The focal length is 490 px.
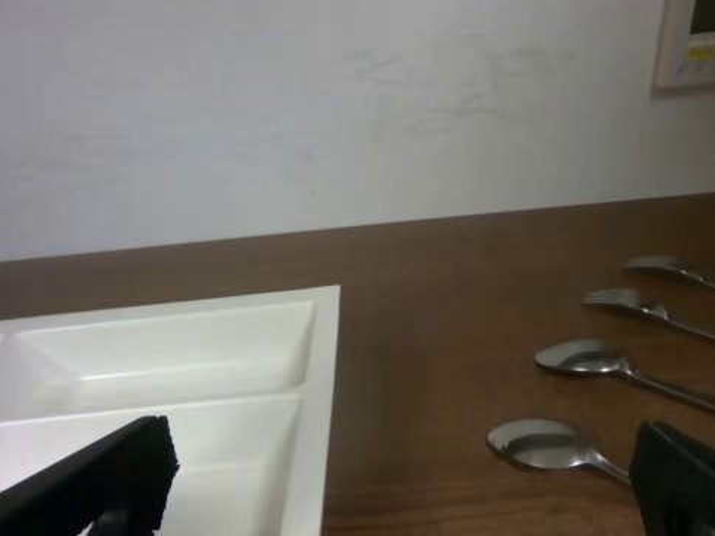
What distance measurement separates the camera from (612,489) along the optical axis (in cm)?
26.6

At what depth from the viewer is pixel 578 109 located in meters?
0.56

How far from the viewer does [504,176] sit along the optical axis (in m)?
0.60

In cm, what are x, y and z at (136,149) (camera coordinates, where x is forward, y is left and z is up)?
(60.0, 26.3, 14.2)

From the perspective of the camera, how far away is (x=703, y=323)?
1.243 feet

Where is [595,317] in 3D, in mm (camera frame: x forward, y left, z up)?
(405, -208, -44)

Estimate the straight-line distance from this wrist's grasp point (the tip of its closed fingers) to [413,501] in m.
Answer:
0.21

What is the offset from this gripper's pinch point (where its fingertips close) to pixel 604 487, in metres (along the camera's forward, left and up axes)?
(0.173, -0.135, -0.093)

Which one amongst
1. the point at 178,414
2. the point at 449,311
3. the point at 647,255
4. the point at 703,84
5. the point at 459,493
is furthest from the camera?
the point at 703,84

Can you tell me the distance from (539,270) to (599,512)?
272 mm

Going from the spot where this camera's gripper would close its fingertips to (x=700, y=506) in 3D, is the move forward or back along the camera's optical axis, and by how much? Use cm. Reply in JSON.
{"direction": "back", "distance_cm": 2.5}

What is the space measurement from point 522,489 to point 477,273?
254 millimetres

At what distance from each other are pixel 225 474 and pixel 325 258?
0.951 feet

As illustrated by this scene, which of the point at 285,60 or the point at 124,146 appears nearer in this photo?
the point at 285,60

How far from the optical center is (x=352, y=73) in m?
0.55

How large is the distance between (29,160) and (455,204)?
52.1 cm

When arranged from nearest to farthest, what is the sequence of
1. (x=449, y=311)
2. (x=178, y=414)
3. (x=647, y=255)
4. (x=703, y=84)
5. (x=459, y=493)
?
(x=459, y=493)
(x=178, y=414)
(x=449, y=311)
(x=647, y=255)
(x=703, y=84)

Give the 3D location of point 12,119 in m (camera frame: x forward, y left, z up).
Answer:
(0.588, 0.396, 0.171)

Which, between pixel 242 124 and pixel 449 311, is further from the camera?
pixel 242 124

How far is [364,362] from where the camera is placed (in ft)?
1.30

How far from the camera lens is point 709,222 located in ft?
1.75

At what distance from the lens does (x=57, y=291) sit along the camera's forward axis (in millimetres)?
575

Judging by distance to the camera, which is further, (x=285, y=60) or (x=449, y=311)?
(x=285, y=60)

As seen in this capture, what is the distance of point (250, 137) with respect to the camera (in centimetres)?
58.9

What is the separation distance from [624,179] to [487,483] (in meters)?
0.48

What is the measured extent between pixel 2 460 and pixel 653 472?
1.281ft

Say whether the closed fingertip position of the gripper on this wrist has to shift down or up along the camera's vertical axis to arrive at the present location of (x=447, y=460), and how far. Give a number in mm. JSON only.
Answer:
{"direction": "down", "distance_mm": 87}
